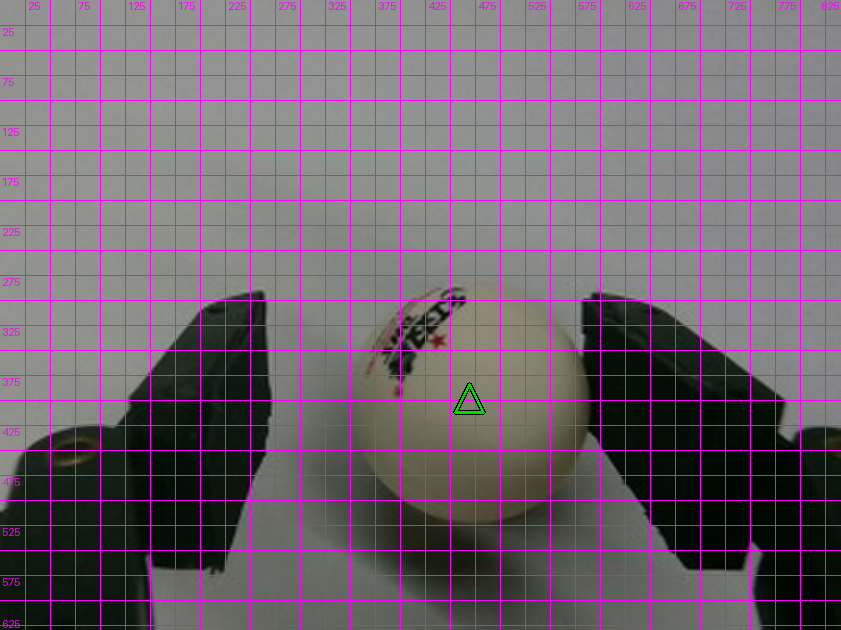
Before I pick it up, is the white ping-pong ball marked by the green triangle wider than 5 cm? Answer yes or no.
No.
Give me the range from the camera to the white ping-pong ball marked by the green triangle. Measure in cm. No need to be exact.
9
